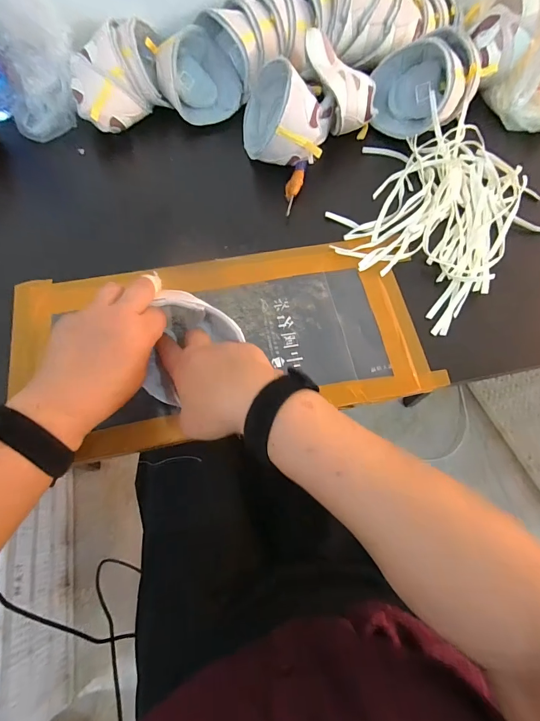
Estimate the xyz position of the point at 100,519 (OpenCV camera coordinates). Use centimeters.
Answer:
(-47.7, 44.8, 101.2)

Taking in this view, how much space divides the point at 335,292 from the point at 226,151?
1.047 feet

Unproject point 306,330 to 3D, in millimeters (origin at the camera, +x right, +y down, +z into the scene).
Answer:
(40, -34, 398)

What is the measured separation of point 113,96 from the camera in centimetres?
47.6

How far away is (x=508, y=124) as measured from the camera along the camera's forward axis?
0.53 meters

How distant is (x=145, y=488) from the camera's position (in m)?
0.51

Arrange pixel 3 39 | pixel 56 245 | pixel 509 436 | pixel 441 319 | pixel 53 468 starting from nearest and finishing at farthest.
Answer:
1. pixel 53 468
2. pixel 441 319
3. pixel 3 39
4. pixel 56 245
5. pixel 509 436

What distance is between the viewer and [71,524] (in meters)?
0.98

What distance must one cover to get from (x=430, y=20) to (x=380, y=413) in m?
0.94

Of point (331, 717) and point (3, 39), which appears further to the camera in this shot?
point (3, 39)

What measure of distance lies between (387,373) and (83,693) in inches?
41.87

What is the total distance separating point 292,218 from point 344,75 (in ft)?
0.63

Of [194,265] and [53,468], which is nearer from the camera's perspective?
[53,468]

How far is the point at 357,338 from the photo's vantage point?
0.40 m

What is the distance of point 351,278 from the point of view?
1.405 feet

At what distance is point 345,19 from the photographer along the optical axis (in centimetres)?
49.8

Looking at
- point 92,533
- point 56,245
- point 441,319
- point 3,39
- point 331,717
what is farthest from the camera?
point 92,533

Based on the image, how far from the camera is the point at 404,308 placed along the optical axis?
0.41 metres

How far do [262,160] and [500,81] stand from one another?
0.39 m

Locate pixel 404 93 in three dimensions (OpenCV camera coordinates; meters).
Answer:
(0.194, -0.385, 0.518)

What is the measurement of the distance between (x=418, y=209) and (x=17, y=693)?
1.08 meters

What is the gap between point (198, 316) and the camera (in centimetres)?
36.5

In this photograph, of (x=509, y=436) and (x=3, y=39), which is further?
(x=509, y=436)
